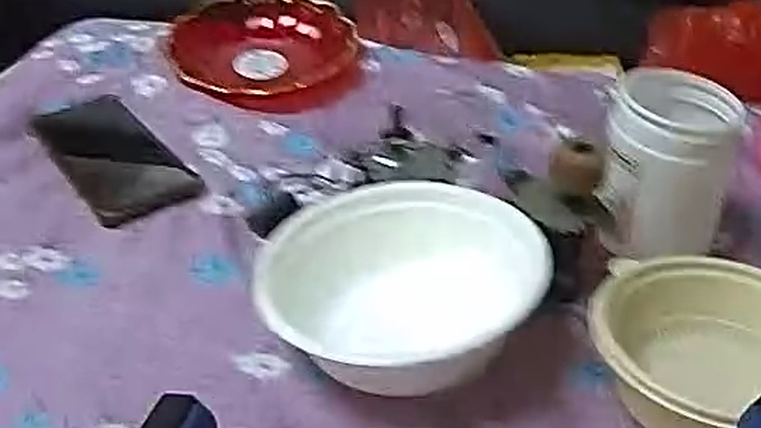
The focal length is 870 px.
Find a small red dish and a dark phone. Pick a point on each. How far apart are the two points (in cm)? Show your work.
Small red dish: at (251, 49), depth ≈ 74.0 cm
Dark phone: at (110, 158), depth ≈ 57.7 cm
Gap across the image ≈ 11.6 cm
Depth gap = 74.0 − 57.7 = 16.3 cm
Distance = √(gap across the image² + depth gap²) = √(11.6² + 16.3²) = 20.0 cm
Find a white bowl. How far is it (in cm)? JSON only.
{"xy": [407, 285], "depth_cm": 48.5}
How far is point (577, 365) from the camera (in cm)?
46.5
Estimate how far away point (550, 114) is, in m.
0.693
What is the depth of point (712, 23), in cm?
118.3
